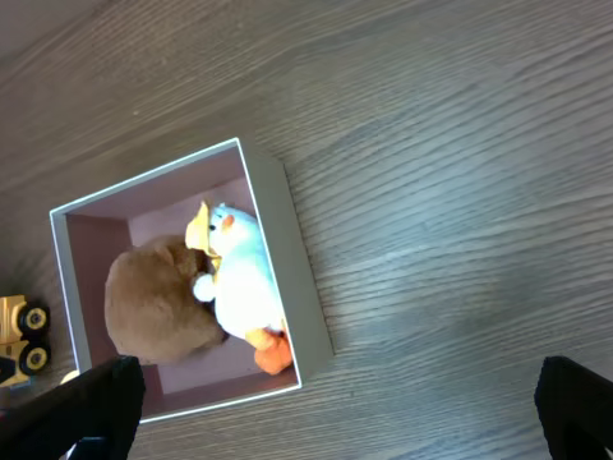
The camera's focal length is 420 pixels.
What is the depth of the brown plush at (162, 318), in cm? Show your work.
Actual span ≈ 10.6 cm
Opposite edges: (146, 243), (172, 362)
Span in pixels = sqrt((172 - 146)^2 + (362 - 243)^2) = 122 px
Distance = focal length * actual span / span in pixels = 420 * 10.6 / 122 = 36.5 cm
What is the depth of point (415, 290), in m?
0.362
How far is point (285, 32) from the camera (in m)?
0.411
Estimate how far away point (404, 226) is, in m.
0.369
